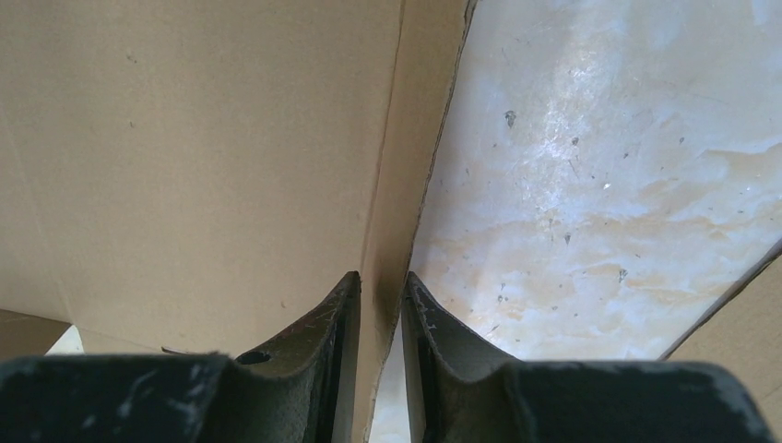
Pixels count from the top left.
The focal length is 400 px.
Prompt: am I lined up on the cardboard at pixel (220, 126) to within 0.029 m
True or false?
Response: false

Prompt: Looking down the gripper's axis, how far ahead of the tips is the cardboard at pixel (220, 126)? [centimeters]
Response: Still 5.9 cm.

